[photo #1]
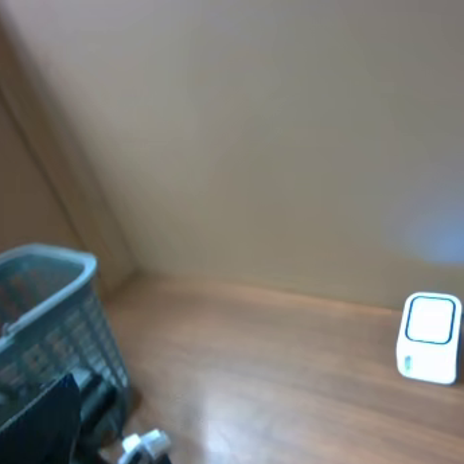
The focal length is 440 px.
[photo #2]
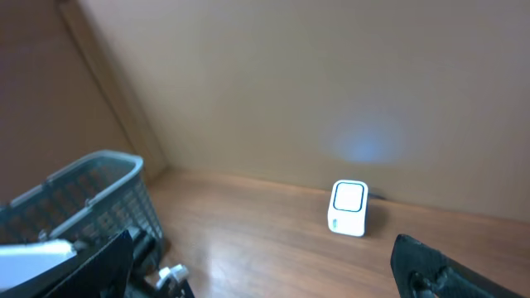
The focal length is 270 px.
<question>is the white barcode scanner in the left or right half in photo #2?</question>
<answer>Right</answer>
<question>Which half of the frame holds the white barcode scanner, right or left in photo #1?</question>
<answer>Right</answer>
